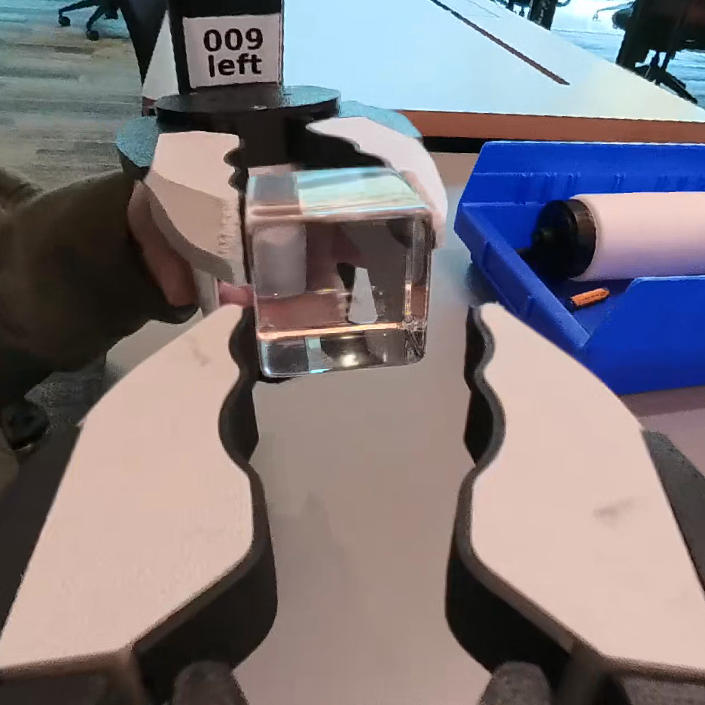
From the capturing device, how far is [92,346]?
336 mm

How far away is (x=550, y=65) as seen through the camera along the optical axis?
3.264 feet

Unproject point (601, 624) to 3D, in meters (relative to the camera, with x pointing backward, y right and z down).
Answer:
(-0.065, 0.027, 0.029)

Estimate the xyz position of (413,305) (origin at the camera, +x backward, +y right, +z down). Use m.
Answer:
(-0.134, 0.014, -0.011)

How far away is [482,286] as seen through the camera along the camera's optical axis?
1.670 feet

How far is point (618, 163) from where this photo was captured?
0.525 meters

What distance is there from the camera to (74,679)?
0.201ft

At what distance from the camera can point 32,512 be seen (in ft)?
0.258

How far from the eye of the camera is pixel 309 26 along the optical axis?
1.058 m

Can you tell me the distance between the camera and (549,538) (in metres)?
0.075

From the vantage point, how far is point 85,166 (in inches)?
91.68

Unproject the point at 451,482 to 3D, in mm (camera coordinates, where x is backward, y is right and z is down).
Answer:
(-340, 56, 72)
